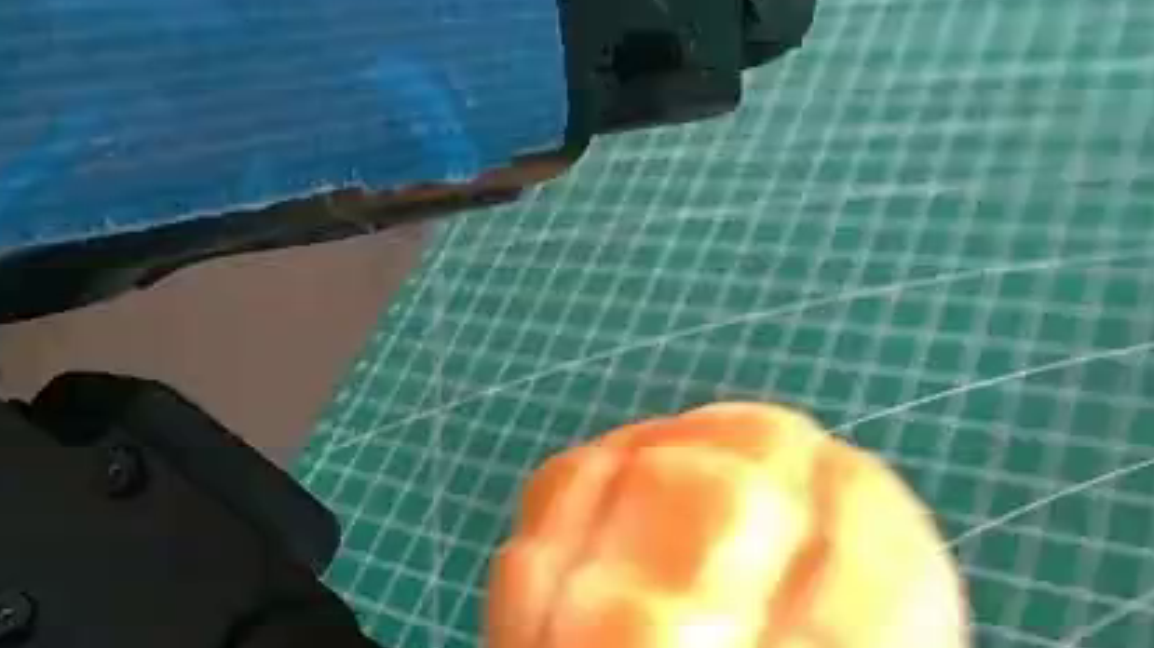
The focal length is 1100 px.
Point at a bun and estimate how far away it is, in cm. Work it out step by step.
Location: (730, 624)
Edge pixels: (484, 625), (970, 625)
Size in the image = 970 - 484 = 486 px
Real size: about 7.5 cm
Depth = focal length * real size / size in the image = 1100 * 7.5 / 486 = 17.0 cm
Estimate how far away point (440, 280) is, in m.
0.30
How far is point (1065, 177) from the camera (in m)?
0.23
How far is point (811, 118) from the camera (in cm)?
27.5
